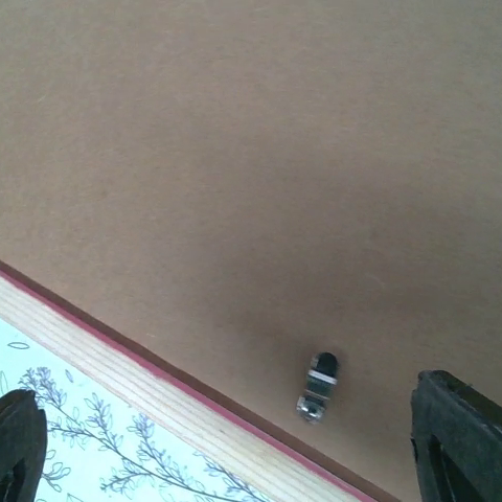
<question>What's the gripper-frame vertical offset between the gripper's line and the brown backing board @ (291, 178)? Answer in a sentence.</question>
<answer>In the wrist view, the vertical jog that puts the tool tip in line with the brown backing board @ (291, 178) is 27 millimeters up.</answer>
<question>How far do I need to slide sideways to line up with the small metal clip @ (325, 365)? Answer in a sentence.</question>
<answer>With respect to the gripper tips, the lateral displacement of the small metal clip @ (325, 365) is 38 millimeters right.</answer>
<question>Test item: indicate whether the brown backing board @ (291, 178) is located left or right of the gripper. Answer in a sentence.</question>
<answer>In the photo, the brown backing board @ (291, 178) is found to the right of the gripper.</answer>
<question>What is the projected distance from the fingertips to the small metal clip @ (325, 365) along the approach direction? Answer in a sentence.</question>
<answer>In the pointing direction, the distance still to close between the jaws and the small metal clip @ (325, 365) is 46 millimeters.</answer>
<question>Going 140 millimeters along the direction the fingers point: short of the brown backing board @ (291, 178) still? Reply YES or NO.</question>
<answer>NO</answer>
